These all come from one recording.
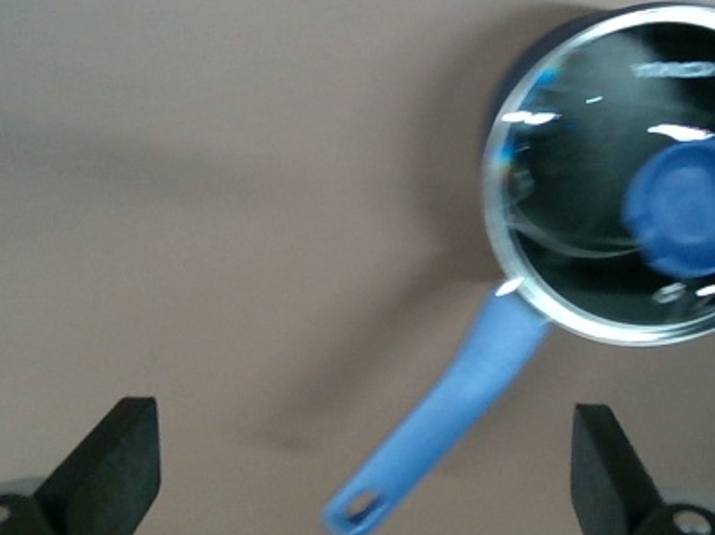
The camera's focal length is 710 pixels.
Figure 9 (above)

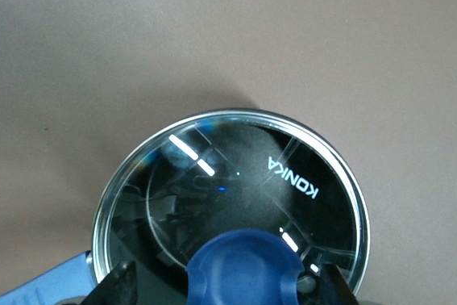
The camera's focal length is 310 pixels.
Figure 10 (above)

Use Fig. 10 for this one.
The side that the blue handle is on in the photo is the left.
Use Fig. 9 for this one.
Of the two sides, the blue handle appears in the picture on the right.
